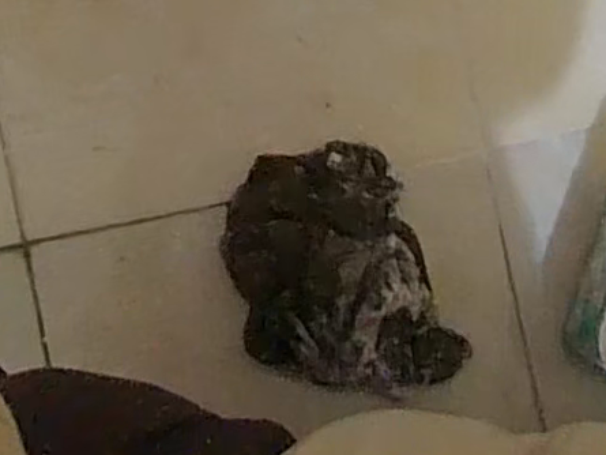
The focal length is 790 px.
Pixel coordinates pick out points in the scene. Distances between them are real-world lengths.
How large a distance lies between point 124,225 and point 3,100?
0.15 metres

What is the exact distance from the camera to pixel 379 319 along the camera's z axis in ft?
2.12

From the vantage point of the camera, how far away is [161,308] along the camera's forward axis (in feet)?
2.22

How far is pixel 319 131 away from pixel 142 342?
240 mm

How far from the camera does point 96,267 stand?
0.68 meters

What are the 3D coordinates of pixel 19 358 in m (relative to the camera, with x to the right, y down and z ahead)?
(-0.236, 0.109, 0.664)

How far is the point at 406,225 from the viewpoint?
698 millimetres

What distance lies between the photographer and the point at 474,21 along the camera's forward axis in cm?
71.3

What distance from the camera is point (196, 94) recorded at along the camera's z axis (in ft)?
2.31

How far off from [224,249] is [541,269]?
0.950ft

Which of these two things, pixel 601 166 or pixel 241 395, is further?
pixel 601 166

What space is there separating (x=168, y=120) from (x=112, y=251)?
0.12 metres

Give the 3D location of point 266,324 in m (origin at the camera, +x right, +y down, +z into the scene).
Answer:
(-0.031, 0.081, 0.665)

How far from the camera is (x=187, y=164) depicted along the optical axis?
0.70m

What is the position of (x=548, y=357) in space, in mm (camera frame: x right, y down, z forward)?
(223, 118, 721)

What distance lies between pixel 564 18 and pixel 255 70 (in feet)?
0.93

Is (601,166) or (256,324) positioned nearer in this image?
(256,324)

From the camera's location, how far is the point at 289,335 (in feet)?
2.17

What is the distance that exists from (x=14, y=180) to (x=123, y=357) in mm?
176

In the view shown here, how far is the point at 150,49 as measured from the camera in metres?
0.70
